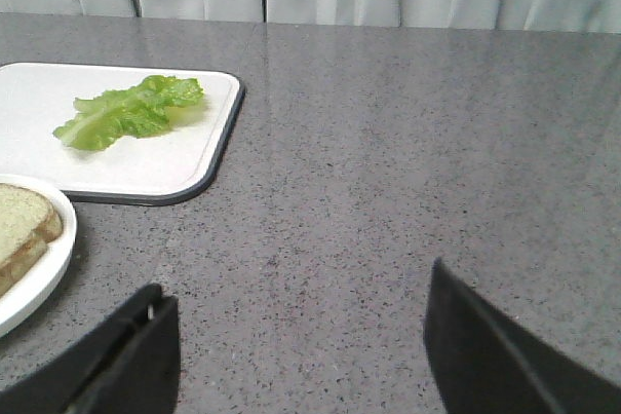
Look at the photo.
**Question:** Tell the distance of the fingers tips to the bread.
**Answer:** 339 mm

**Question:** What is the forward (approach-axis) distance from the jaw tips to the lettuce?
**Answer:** 405 mm

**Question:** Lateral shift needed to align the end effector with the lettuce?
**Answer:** 158 mm to the left

